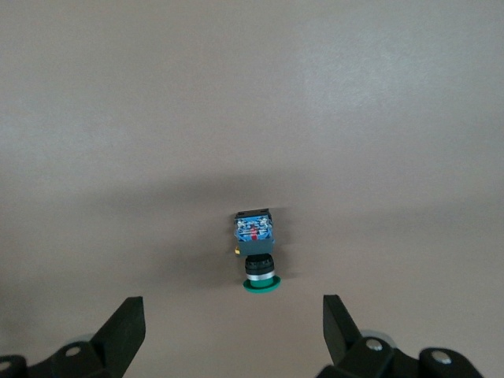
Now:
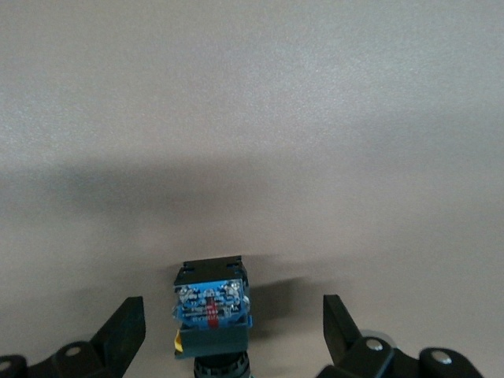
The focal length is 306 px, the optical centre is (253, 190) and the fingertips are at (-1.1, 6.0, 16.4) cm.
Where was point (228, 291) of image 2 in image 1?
[261, 222]
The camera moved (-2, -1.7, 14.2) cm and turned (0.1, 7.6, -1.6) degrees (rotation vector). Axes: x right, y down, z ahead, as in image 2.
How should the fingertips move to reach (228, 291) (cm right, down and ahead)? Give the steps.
Same point in image 1: (261, 222)
Lens distortion: small
Corrected for the turn = (261, 222) rotated by (-0.1, -7.6, 1.6) degrees = (219, 222)
Shift in y = 222 − 291 = -69 px
Pixels from centre = 222 − 190 = 32 px
Depth = (focal length × move down − pixels from centre × move ahead) ÷ shift = (306 × (-1.7) − 32 × 14.2) ÷ (-69) = (-520.2 − 454.4) ÷ (-69) = -974.6 ÷ (-69) = 14.1 cm
Right of the camera = (x − centre x) × depth ÷ focal length = (228 − 253) × 14.1 ÷ 306 = -1.2 cm
Down from the camera = (y − centre y) × depth ÷ focal length = (291 − 190) × 14.1 ÷ 306 = 4.7 cm
Offset = (right, down, depth) − fingertips = (-1.2, 4.7, 14.1) − (-1.1, 6.0, 16.4) = (-0.1, -1.3, -2.3) cm
Is that point where the fingertips would close? maybe
